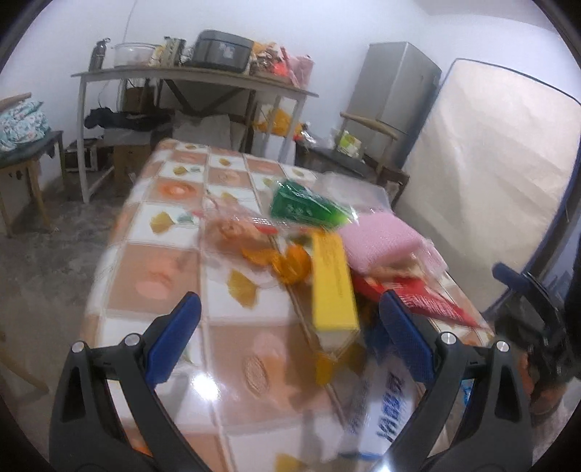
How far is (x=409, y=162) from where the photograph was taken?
5.963 feet

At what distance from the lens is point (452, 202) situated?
1387 mm

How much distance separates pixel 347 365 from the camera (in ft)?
0.613

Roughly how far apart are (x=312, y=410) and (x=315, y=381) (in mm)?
29

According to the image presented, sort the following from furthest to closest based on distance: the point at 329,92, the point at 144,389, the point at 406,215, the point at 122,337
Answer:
1. the point at 329,92
2. the point at 406,215
3. the point at 122,337
4. the point at 144,389

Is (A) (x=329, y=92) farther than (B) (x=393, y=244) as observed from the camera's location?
Yes

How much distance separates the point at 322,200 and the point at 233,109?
168.7cm

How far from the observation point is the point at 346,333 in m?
0.134

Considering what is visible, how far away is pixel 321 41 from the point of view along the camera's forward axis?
160.6 cm

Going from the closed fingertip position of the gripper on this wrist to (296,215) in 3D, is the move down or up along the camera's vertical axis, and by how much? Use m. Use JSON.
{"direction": "up", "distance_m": 0.059}

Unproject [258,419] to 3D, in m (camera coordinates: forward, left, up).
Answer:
(0.120, 0.024, -0.138)

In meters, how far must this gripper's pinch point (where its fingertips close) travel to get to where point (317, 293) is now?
0.040

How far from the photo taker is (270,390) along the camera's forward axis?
0.146 m

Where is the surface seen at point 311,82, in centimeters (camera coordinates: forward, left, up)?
(190.2, -19.9, 153.0)

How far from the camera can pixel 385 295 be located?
102mm

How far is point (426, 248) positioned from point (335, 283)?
0.305 m

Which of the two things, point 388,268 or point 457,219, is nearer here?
point 388,268

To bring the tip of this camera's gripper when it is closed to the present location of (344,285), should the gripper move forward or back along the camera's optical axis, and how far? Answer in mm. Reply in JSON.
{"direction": "forward", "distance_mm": 40}

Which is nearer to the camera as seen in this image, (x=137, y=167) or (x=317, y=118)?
(x=137, y=167)

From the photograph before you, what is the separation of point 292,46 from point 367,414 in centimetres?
243.9

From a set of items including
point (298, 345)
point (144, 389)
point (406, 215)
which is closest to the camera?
point (144, 389)

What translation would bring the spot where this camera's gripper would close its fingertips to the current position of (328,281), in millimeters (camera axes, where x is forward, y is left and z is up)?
(43, -30, -5)

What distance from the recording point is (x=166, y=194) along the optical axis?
324mm

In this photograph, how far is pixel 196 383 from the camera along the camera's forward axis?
0.127m

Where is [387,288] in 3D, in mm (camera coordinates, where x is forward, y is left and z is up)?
(207, -97, -57)

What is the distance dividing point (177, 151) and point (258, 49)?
1122 millimetres

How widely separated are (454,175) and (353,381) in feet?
5.967
